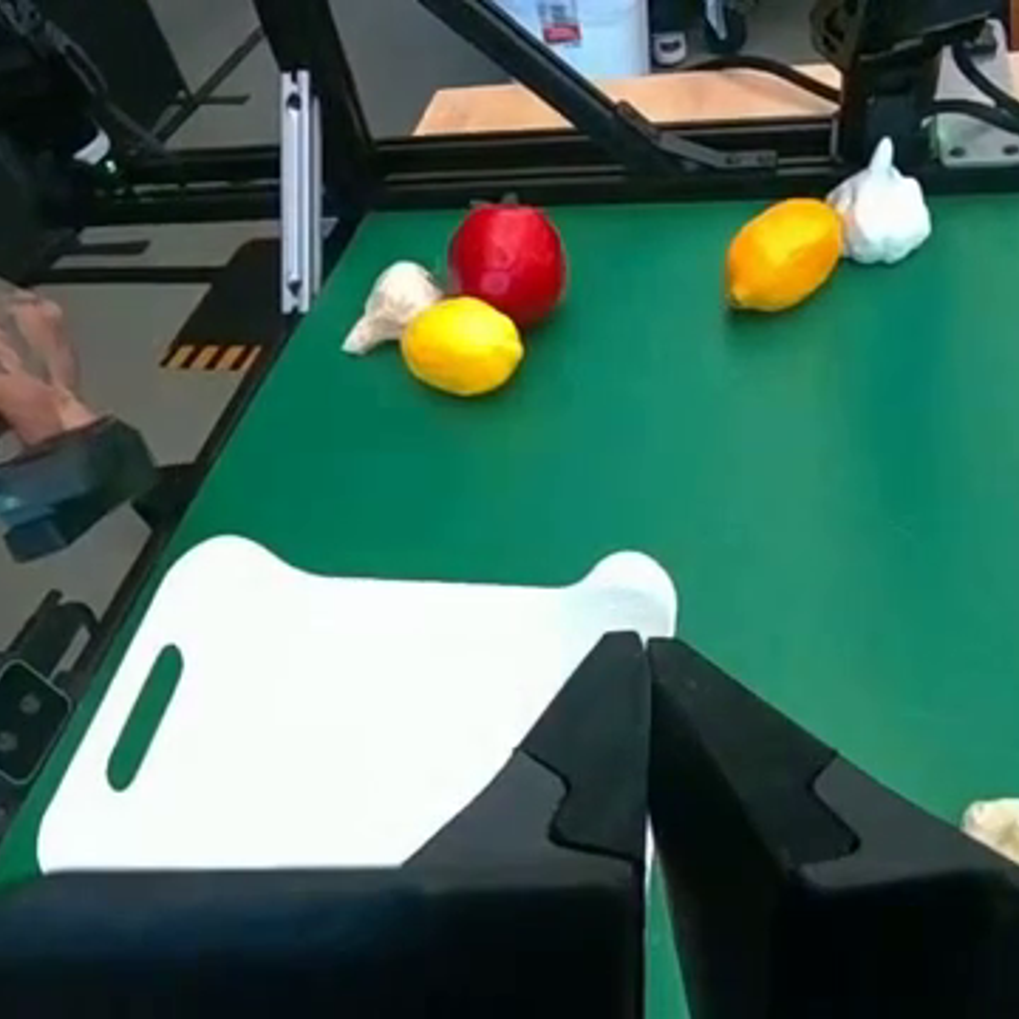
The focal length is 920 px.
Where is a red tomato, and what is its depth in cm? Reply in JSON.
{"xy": [508, 256], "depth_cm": 50.2}
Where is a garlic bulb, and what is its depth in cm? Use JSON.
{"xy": [406, 292], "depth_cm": 52.7}
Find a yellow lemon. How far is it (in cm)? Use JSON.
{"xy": [782, 253], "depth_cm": 49.0}
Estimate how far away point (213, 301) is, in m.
2.202
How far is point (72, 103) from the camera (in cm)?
66.5
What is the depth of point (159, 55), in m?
2.807
